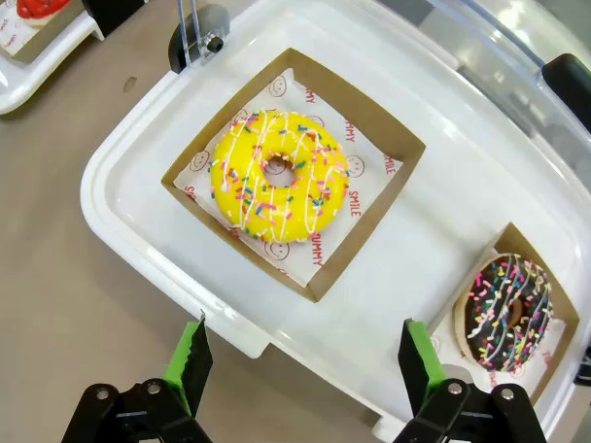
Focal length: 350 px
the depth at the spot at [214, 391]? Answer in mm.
Maybe 228 millimeters.

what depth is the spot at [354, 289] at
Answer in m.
The camera is 0.249 meters from the spot at [354, 289].

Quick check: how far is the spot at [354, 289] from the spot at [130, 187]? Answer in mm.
Roughly 178 millimeters.

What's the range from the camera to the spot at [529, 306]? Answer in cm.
Estimated at 22.8 centimeters.

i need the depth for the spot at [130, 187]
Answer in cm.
Around 23.3 centimeters.

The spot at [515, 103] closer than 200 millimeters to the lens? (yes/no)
No.

